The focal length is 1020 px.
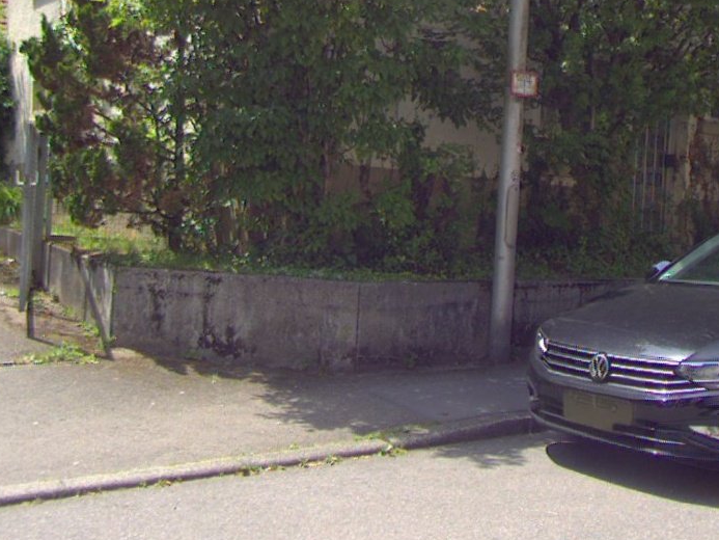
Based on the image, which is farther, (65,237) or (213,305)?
(65,237)

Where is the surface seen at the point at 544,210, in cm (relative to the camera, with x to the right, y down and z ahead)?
(187, -59, 1040)

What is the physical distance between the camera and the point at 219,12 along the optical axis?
304 inches

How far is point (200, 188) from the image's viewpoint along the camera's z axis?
986 cm

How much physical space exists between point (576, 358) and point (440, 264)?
3012 millimetres

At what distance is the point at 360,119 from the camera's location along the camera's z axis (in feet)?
32.6

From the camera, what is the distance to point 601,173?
10.2 m

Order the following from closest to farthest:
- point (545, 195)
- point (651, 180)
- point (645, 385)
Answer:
1. point (645, 385)
2. point (545, 195)
3. point (651, 180)

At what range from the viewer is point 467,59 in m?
9.22

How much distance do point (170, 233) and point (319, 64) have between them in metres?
2.32

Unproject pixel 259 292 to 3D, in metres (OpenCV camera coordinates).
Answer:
(-0.79, 0.16, 8.06)

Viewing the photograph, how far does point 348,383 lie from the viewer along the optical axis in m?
7.57

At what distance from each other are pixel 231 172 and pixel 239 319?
4.17ft

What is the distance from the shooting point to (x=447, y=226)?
9.03 metres

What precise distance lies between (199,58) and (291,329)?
7.46 feet

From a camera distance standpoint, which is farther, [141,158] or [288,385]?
[141,158]

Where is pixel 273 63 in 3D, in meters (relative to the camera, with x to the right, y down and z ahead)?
(-0.69, -1.58, 8.09)

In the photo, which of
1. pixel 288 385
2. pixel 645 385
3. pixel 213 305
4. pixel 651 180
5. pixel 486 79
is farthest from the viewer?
pixel 651 180

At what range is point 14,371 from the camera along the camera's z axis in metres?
7.24

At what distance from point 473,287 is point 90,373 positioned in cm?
316

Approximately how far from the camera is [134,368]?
768 centimetres

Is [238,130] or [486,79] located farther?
[486,79]

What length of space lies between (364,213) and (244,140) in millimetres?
2064
